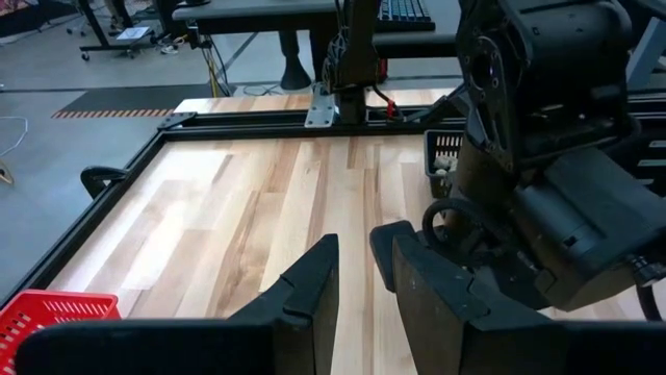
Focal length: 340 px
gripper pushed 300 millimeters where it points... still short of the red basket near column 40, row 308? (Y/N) N
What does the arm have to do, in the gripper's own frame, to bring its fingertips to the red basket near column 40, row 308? Left: 317 millimeters, down: 177 millimeters, forward: 185 millimeters
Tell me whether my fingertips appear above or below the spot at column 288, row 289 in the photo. Above
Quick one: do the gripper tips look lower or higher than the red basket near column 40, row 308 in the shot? Higher
